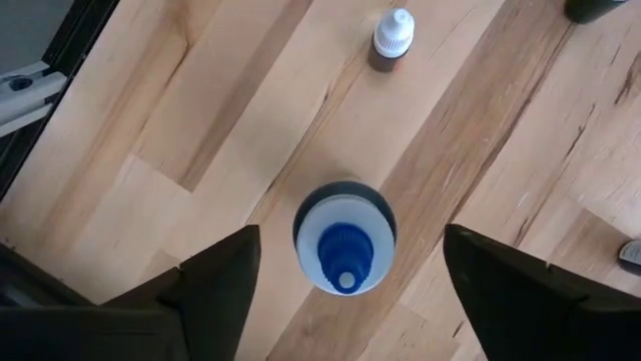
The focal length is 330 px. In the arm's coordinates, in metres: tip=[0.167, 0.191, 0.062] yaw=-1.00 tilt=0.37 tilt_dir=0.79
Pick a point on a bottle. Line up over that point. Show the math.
Bottle: pixel (344, 220)
Spot straight below the gripper: (355, 237)
Gap right in the picture ~ -0.003 m
Gap up in the picture ~ 0.008 m
Picture right, in the arm's axes = (cos(yaw), sin(yaw)) = (cos(-1.00), sin(-1.00)) = (0.540, -0.841)
Picture up, in the arm's axes = (-sin(yaw), cos(yaw)) = (0.841, 0.540)
Move = gap right * picture right + gap up * picture up = -0.003 * (0.540, -0.841) + 0.008 * (0.841, 0.540) = (0.005, 0.007) m
Goal = tip + move = (0.167, 0.191) + (0.005, 0.007) = (0.172, 0.198) m
Length of the move = sqrt(0.005**2 + 0.007**2) = 0.009 m
Lined up already (within 0.02 m)? 0.009 < 0.02, so yes
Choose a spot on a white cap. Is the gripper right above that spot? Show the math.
White cap: pixel (395, 29)
Spot straight below the gripper: (355, 237)
Gap right in the picture ~ 0.018 m
Gap up in the picture ~ 0.085 m
Picture right, in the arm's axes = (cos(yaw), sin(yaw)) = (cos(-1.00), sin(-1.00)) = (0.540, -0.841)
Picture up, in the arm's axes = (-sin(yaw), cos(yaw)) = (0.841, 0.540)
Move = gap right * picture right + gap up * picture up = 0.018 * (0.540, -0.841) + 0.085 * (0.841, 0.540) = (0.081, 0.031) m
Goal = tip + move = (0.167, 0.191) + (0.081, 0.031) = (0.248, 0.222) m
Length of the move = sqrt(0.081**2 + 0.031**2) = 0.087 m
Lined up (within 0.02 m)? 0.087 >= 0.02, so no
